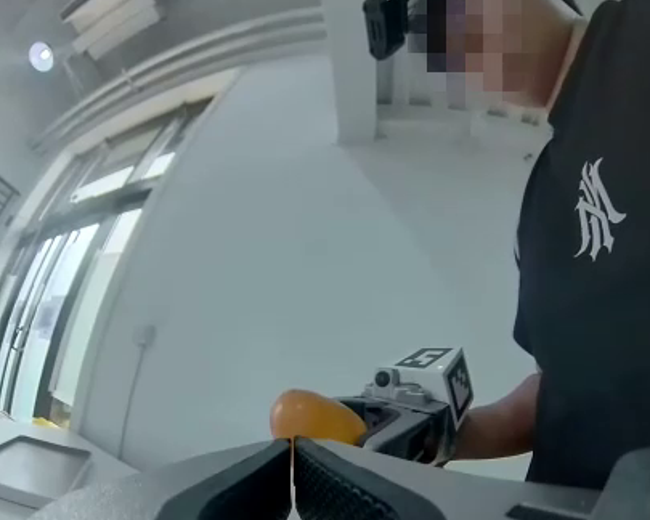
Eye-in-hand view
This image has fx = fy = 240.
closest to cam between the point at (119, 320) and the point at (142, 174)?
Options: the point at (142, 174) | the point at (119, 320)
the point at (119, 320)
At what distance from the camera does the point at (89, 421) appear?
Options: 25.3 in | 51.9 in
25.3 in
Which is nearest the camera out of the point at (69, 419) and the point at (71, 329)?
Options: the point at (71, 329) | the point at (69, 419)
the point at (69, 419)
Camera-to-point at (292, 225) range?
Options: 42.7 in | 30.0 in
42.7 in
I need to know if the point at (103, 198) is closer than 43 in to the camera.
Options: Yes | No
No
How much distance lies between the point at (292, 225) and the point at (103, 198), point to point?
Options: 90.1 in | 42.4 in
90.1 in
How far off is the point at (142, 174) from the point at (71, 329)?
Options: 37.7 in | 112.7 in | 65.2 in | 194.9 in
65.2 in
